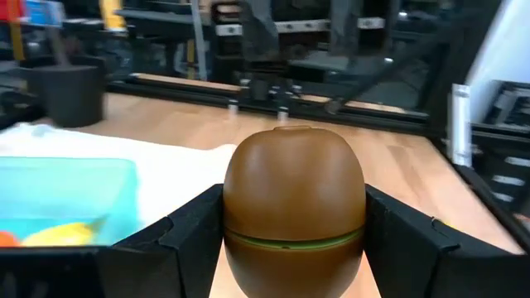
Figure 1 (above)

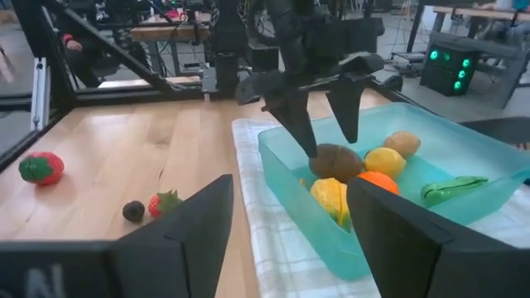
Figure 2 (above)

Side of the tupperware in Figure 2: right.
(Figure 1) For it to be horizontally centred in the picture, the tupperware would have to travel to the right.
